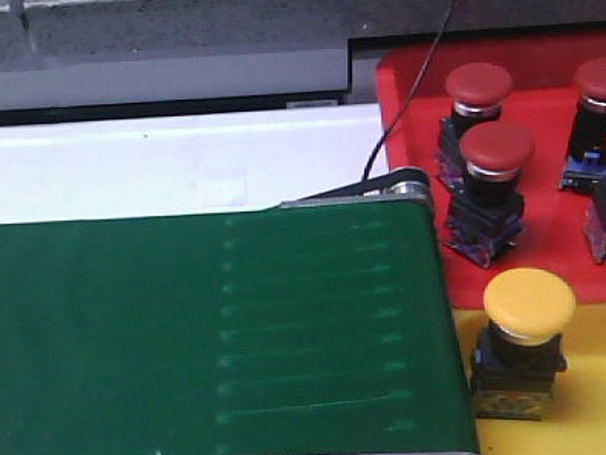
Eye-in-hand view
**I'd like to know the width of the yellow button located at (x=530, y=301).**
3.5 cm

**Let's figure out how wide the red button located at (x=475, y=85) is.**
3.6 cm

